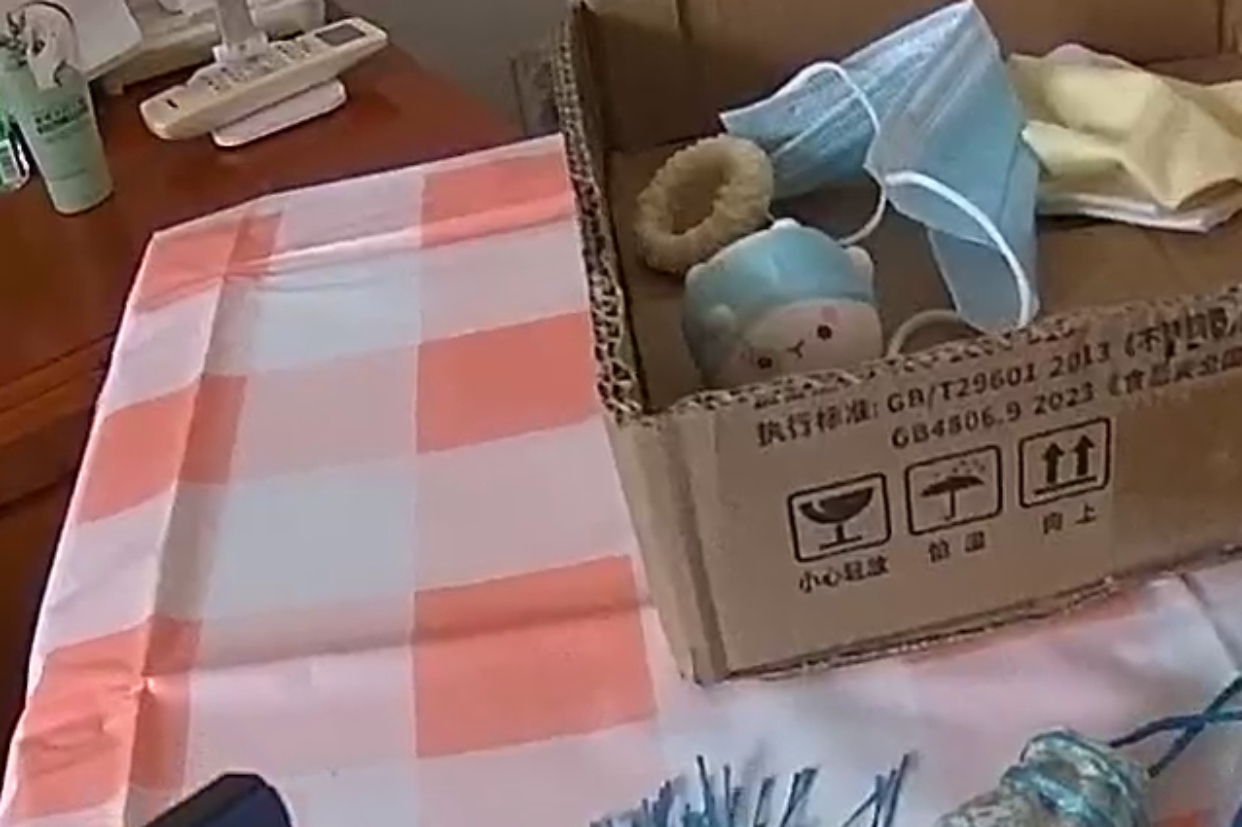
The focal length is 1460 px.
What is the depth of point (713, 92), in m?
0.490
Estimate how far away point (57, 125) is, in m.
0.643
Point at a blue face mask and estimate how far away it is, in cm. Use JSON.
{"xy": [923, 109], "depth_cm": 39.2}
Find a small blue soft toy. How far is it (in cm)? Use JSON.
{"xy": [781, 304], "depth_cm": 33.0}
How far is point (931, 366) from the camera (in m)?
0.272
